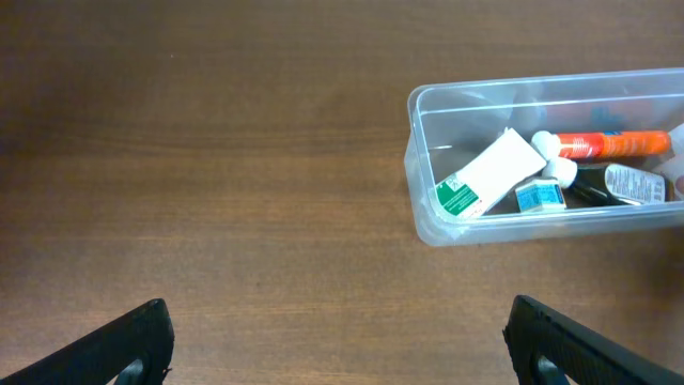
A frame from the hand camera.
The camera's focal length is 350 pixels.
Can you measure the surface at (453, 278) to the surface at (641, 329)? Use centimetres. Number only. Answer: 18
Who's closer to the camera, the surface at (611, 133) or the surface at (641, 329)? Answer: surface at (641, 329)
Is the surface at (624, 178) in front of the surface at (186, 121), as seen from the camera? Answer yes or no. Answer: Yes.
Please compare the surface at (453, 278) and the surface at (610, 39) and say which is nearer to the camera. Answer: surface at (453, 278)
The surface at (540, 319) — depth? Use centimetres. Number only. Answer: 8
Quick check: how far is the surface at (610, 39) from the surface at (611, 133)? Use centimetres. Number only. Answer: 19
